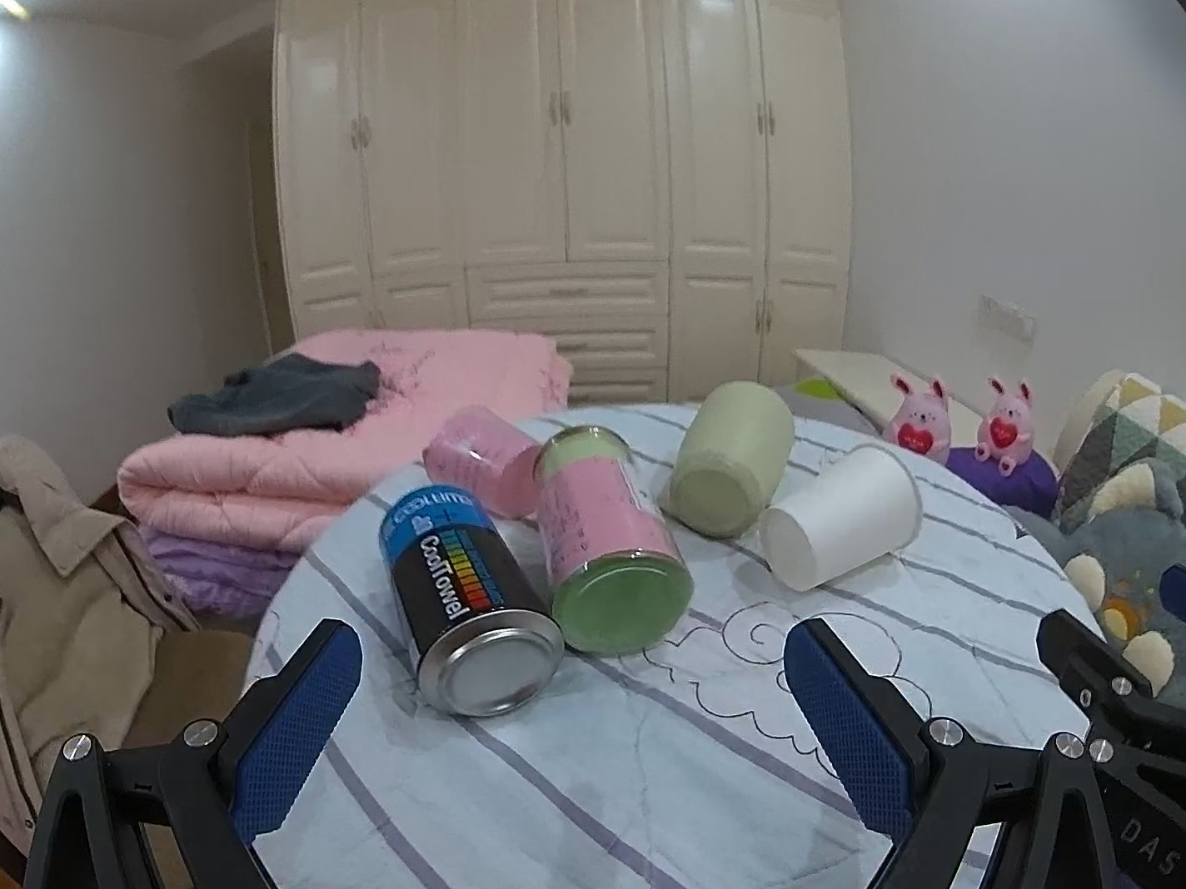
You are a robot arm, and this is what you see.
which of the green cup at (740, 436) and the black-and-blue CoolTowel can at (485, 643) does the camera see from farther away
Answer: green cup
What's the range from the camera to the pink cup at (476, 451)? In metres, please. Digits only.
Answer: 0.335
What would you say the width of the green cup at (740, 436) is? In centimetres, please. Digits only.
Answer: 7.0
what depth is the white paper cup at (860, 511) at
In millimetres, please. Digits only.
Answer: 255
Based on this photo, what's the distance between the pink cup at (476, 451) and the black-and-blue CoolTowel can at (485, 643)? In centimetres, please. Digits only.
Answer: 17.2
